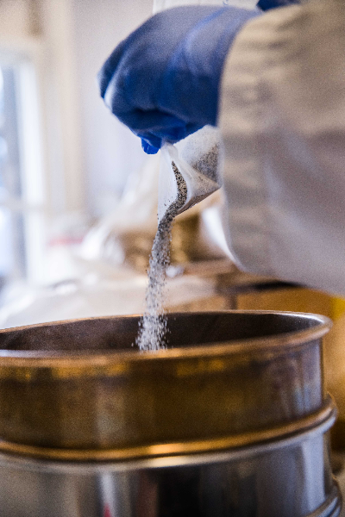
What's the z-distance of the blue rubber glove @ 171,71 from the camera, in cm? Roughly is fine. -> Maybe 54 cm.
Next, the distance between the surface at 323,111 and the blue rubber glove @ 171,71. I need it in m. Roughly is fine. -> About 0.10 m, straight-line.
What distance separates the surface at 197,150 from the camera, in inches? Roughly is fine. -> Estimated at 25 in.
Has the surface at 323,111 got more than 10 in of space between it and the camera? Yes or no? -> yes
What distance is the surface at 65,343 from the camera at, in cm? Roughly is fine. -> That's 59 cm.
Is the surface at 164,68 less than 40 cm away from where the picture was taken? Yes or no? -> no
